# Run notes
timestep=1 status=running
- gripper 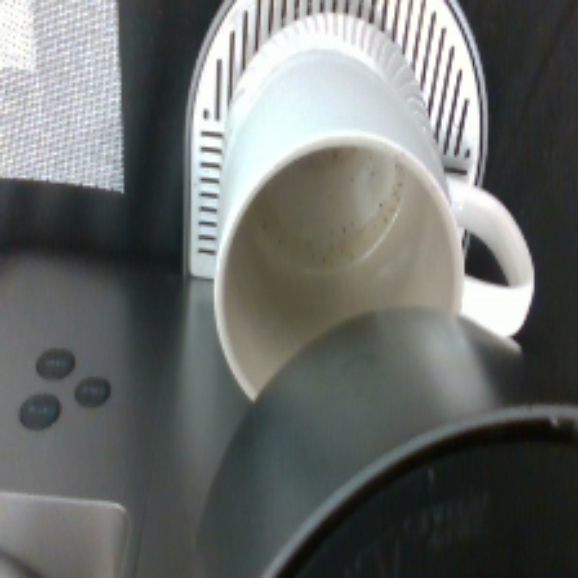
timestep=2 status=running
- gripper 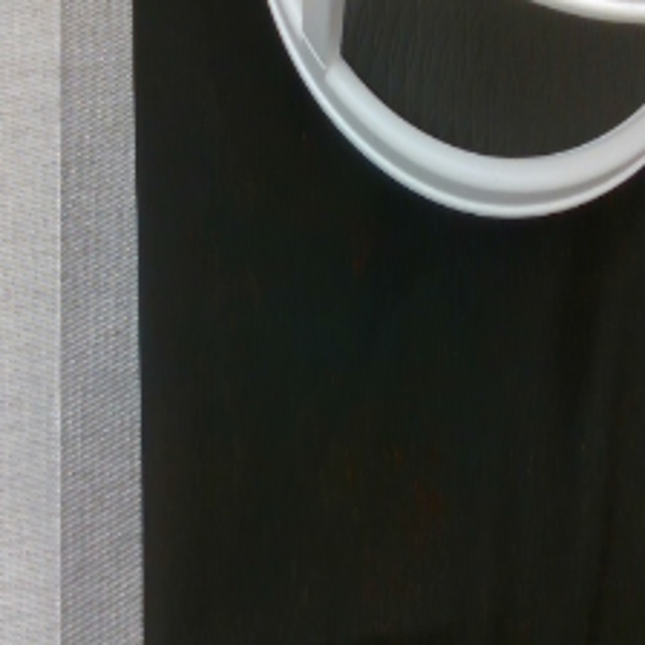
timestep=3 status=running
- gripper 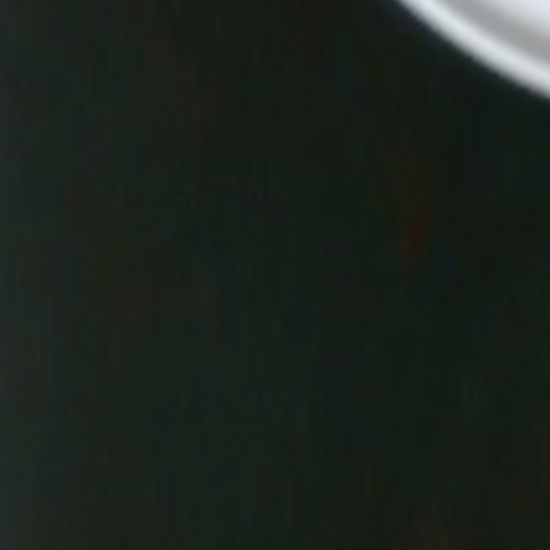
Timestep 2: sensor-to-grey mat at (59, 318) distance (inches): 15.2
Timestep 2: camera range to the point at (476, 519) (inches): 14.9
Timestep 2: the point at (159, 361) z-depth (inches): 15.1
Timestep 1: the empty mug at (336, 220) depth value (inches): 12.7
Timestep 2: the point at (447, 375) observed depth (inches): 15.4
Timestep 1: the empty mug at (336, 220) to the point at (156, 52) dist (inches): 4.2
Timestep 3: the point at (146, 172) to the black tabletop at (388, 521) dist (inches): 3.7
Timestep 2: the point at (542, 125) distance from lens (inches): 15.8
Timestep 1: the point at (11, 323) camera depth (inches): 11.9
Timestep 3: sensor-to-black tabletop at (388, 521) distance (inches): 13.4
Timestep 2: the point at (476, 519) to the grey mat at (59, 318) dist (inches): 9.3
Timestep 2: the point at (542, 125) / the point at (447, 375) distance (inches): 4.3
